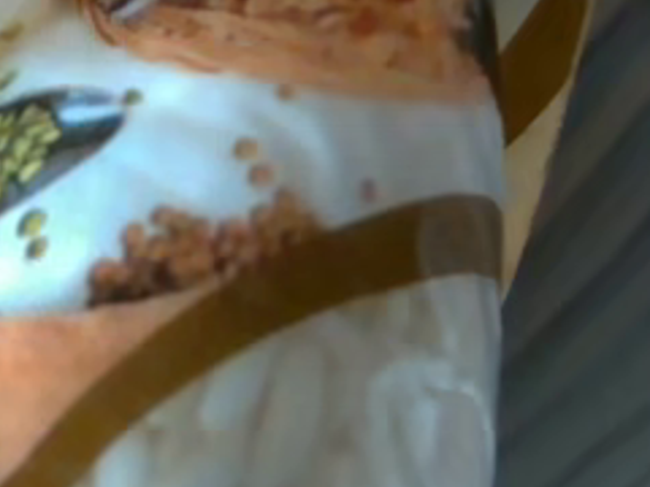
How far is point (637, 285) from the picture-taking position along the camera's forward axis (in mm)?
108

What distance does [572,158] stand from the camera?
0.094m

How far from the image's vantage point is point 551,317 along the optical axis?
10.6 centimetres

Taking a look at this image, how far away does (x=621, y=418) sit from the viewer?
12.1 centimetres

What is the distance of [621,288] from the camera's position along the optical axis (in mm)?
107

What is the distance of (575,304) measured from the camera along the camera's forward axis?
106 millimetres

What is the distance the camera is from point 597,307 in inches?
4.24

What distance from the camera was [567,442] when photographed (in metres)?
0.121
